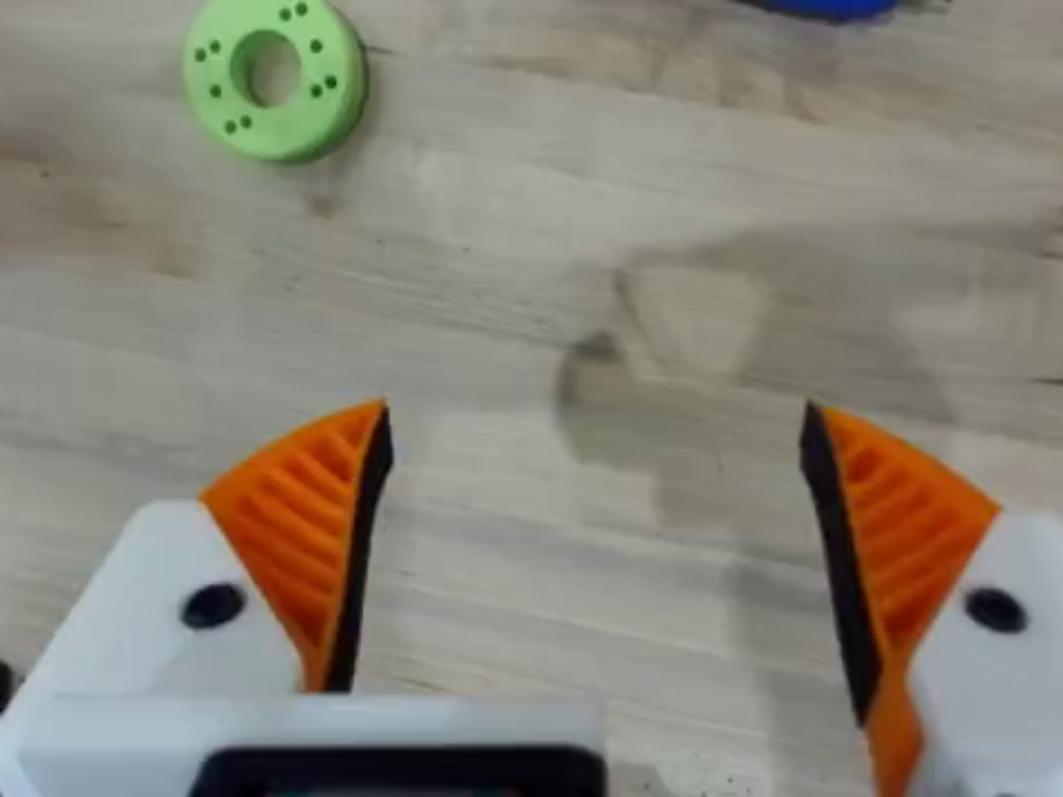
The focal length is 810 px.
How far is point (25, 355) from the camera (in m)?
0.456
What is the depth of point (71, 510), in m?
0.466
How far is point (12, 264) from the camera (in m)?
0.450
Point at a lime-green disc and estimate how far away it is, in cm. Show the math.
Pixel: (286, 133)
Edges: (184, 80), (366, 80)
Apparent size = 366 − 184 = 182 px
Real size ≈ 9.2 cm
Depth = focal length × real size ÷ apparent size = 810 × 9.2 ÷ 182 = 40.9 cm
